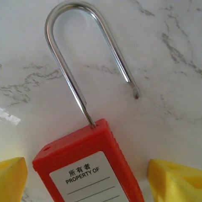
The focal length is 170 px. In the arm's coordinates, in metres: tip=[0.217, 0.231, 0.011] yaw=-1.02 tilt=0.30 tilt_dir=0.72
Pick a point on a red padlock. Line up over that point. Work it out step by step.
Red padlock: pixel (77, 156)
Going straight down, the gripper lands at: (87, 166)
Offset right in the picture ≈ -0.004 m
Offset up in the picture ≈ 0.015 m
Picture right, in the arm's axes = (cos(yaw), sin(yaw)) = (cos(-1.02), sin(-1.02)) = (0.523, -0.852)
Picture up, in the arm's axes = (-sin(yaw), cos(yaw)) = (0.852, 0.523)
Move = offset right · picture right + offset up · picture up = -0.004 · (0.523, -0.852) + 0.015 · (0.852, 0.523) = (0.011, 0.011) m
Target = tip + move = (0.217, 0.231) + (0.011, 0.011) = (0.228, 0.242) m
Length of the move = √(0.011² + 0.011²) = 0.016 m
Already lined up (within 0.02 m)? 0.016 < 0.02, so yes
